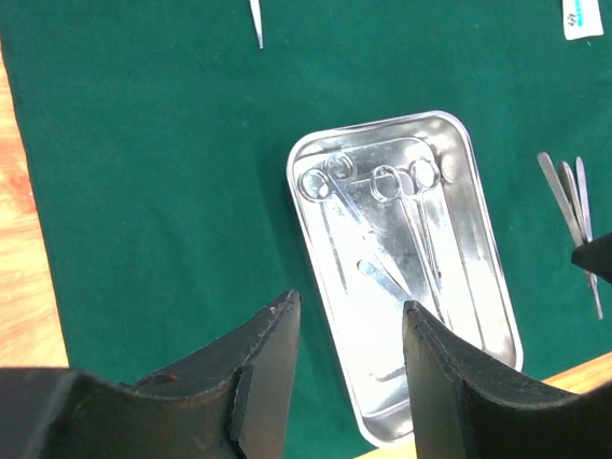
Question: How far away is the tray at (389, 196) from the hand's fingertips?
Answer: 23.1 cm

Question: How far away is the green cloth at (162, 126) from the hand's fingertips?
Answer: 22.9 cm

